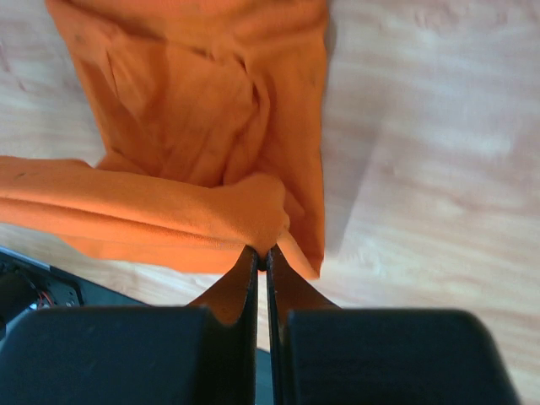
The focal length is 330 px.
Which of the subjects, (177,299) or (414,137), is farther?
(177,299)

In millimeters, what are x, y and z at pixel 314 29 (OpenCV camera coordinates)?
(30, -106, 201)

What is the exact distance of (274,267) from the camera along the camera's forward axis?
0.10 m

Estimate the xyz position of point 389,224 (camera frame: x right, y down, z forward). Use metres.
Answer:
(0.097, 0.018, 0.257)

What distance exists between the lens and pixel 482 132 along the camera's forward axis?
205mm

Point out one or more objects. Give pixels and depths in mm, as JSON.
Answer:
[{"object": "orange t-shirt", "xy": [203, 110], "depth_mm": 254}]

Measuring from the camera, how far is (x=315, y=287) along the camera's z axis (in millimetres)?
316

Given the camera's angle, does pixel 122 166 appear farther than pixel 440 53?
Yes

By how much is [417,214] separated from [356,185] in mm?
50

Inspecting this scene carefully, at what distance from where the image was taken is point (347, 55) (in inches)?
8.22

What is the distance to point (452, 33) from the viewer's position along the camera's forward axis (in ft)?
0.61

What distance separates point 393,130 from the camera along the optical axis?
0.22 meters

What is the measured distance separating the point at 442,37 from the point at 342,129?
8.0 centimetres

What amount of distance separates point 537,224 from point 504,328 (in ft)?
0.34

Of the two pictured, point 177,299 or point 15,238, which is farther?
point 15,238

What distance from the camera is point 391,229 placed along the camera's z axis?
259mm

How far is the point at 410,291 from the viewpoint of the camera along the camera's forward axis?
282 mm

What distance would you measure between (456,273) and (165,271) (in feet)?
0.97
